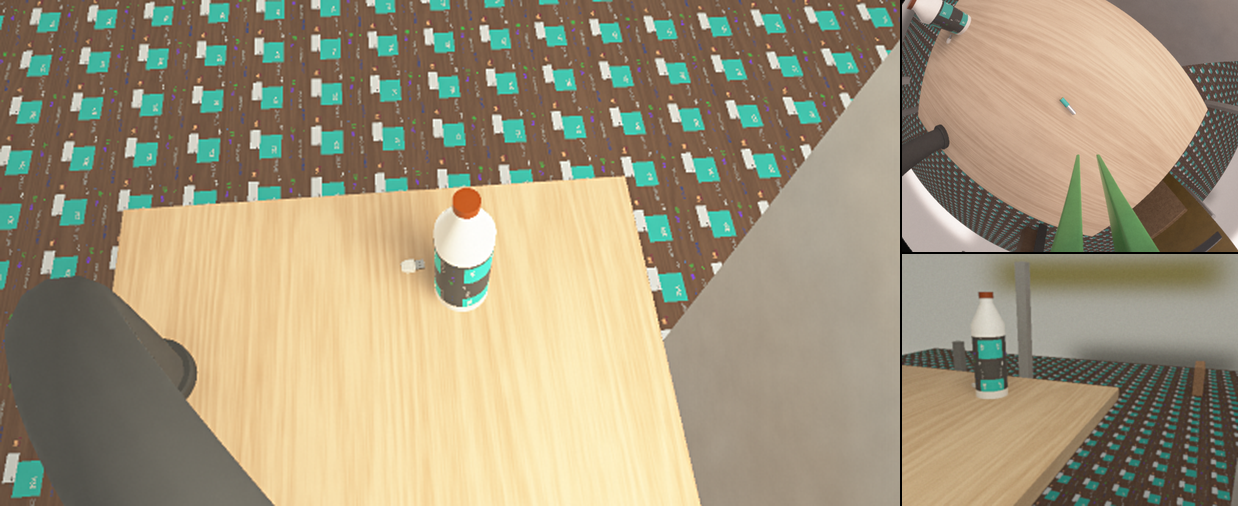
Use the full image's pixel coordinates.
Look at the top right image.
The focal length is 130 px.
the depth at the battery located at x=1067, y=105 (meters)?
0.271
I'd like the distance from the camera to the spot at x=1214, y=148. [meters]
1.247
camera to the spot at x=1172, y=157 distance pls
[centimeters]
31.4
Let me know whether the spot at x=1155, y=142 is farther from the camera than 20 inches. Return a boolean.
False
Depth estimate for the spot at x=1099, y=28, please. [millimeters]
231
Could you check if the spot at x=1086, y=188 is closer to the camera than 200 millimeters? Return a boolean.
False
